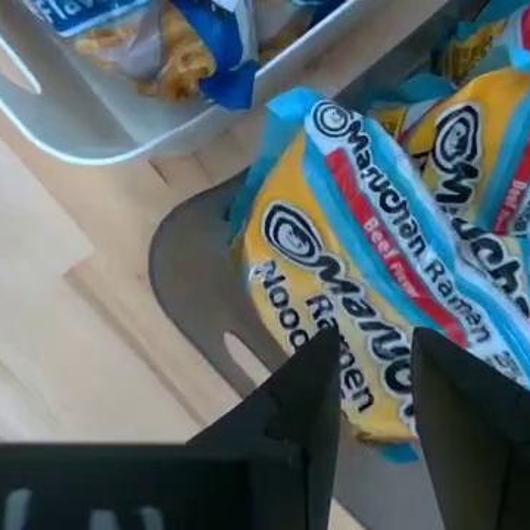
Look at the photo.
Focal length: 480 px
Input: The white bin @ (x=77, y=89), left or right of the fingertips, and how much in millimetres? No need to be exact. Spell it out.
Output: Left by one hundred twenty-two millimetres.
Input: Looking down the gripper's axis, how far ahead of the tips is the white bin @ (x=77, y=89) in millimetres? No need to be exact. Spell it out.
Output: One hundred twenty-seven millimetres.
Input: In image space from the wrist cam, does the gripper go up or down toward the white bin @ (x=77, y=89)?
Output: Up.
